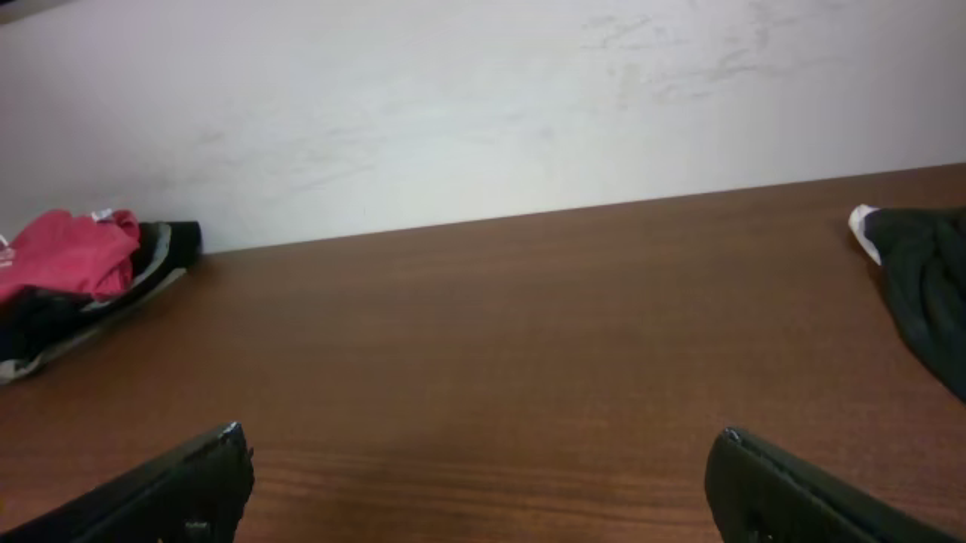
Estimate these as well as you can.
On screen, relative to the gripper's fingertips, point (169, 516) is lower.
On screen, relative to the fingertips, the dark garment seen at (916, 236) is higher.
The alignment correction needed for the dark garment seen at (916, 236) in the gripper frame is 13.3 in right and 2.4 in down.
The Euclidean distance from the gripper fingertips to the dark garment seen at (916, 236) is 17.5 in.
